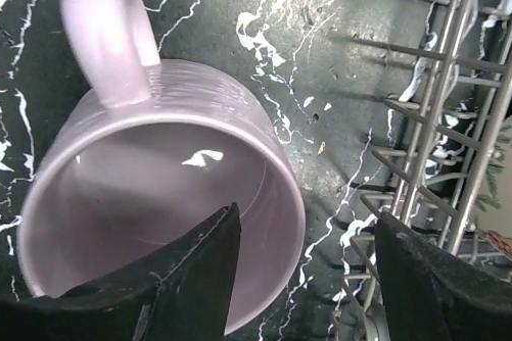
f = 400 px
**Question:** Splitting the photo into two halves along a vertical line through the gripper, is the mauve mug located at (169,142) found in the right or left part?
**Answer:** Left.

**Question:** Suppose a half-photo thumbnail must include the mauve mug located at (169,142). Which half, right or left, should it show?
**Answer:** Left.

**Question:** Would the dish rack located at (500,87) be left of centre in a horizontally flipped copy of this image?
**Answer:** Yes.

